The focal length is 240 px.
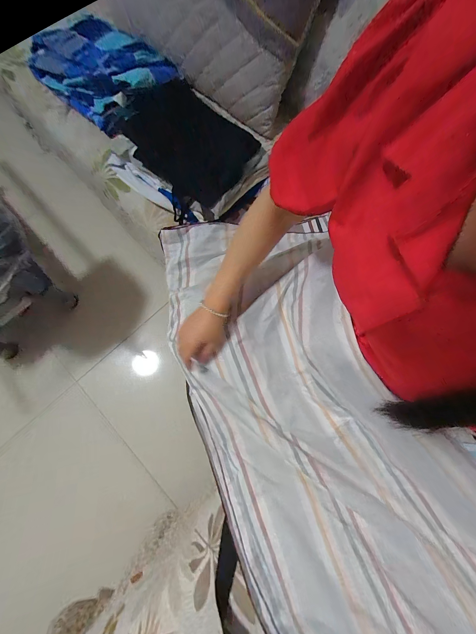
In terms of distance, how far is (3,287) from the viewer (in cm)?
62.9

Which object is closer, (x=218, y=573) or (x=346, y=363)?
(x=346, y=363)

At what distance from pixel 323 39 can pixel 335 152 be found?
0.67 meters

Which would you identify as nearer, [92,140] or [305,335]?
[305,335]

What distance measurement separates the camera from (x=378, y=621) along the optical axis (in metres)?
0.38

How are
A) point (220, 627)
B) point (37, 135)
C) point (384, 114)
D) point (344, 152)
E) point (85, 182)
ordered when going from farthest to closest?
point (37, 135) > point (85, 182) > point (220, 627) > point (344, 152) > point (384, 114)

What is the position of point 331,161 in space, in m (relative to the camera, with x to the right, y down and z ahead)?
(0.098, -0.162, 0.252)

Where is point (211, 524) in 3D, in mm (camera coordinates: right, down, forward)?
(-56, 440, 513)

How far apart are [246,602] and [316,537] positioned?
17.2cm

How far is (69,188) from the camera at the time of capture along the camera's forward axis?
3.329ft

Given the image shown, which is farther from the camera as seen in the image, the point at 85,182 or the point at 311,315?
the point at 85,182

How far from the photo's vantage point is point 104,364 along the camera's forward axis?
102.9 cm

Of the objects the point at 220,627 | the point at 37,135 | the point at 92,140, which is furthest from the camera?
the point at 37,135

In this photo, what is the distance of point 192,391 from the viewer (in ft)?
1.94

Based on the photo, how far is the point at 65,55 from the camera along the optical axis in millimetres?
643

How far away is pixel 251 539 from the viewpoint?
46.2cm

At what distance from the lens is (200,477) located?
982mm

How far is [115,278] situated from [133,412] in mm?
651

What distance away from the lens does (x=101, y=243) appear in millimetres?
1073

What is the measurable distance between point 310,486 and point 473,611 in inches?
10.26

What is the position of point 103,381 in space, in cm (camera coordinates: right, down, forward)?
(-55.7, 27.0, 101.1)

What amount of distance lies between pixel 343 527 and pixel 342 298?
0.45 meters

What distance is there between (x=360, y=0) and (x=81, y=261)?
125.2 cm
